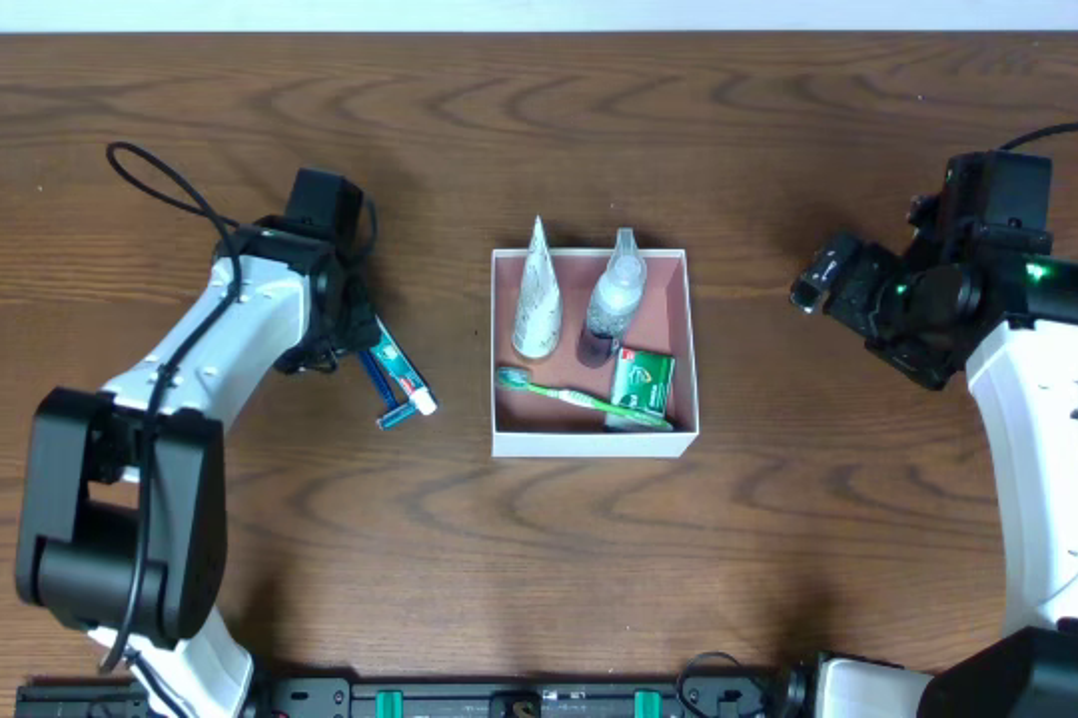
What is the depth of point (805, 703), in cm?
70.3
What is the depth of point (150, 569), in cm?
47.2
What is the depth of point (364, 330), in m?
0.82
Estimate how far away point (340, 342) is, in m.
0.82
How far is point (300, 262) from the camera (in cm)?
63.3
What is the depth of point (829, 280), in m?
0.71
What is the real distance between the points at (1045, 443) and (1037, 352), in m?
0.06
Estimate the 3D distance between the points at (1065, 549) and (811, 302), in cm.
31.6
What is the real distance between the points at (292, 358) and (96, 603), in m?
0.37
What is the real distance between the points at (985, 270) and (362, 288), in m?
0.50
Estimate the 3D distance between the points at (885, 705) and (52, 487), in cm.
51.6
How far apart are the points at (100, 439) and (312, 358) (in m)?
0.33
